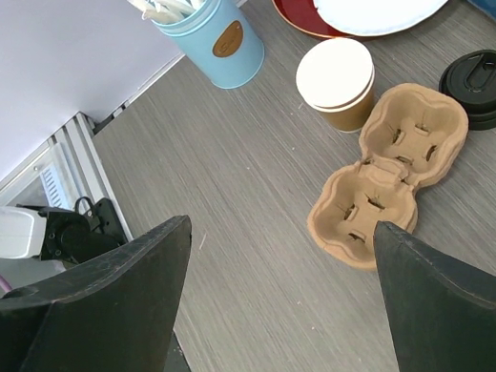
With pixel columns counted from the left edge, is the centre column minus the black lid's column positive or negative?
Answer: negative
Looking from the camera, where would a wedge on the black lid stop it from drifting sideways into the blue cup, right or left?
Answer: left
